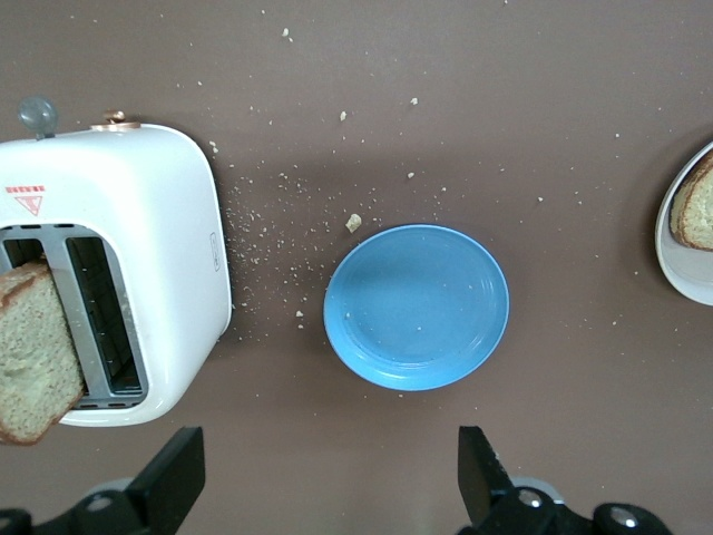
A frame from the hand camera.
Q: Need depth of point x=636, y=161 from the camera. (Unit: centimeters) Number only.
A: 42.6
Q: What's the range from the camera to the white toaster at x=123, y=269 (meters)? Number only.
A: 0.291
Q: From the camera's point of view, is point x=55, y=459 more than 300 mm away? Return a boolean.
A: true
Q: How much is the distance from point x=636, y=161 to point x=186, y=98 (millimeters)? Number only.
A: 441
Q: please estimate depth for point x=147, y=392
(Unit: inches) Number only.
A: 13.2
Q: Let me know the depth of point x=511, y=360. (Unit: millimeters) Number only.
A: 513
